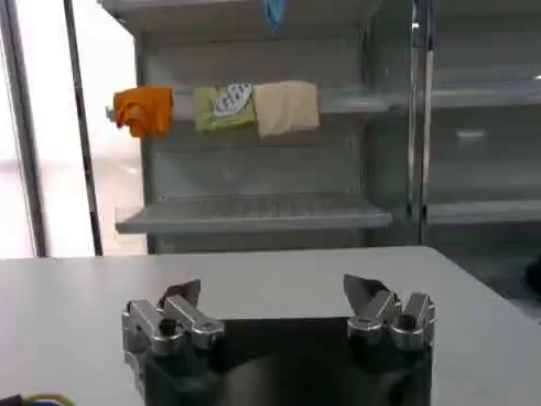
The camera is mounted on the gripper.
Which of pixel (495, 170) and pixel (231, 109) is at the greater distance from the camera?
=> pixel (495, 170)
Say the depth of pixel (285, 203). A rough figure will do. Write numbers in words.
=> one hundred thirty-seven centimetres
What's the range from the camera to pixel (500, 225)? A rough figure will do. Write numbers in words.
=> one hundred fifty centimetres
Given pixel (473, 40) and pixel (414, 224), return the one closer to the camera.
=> pixel (414, 224)
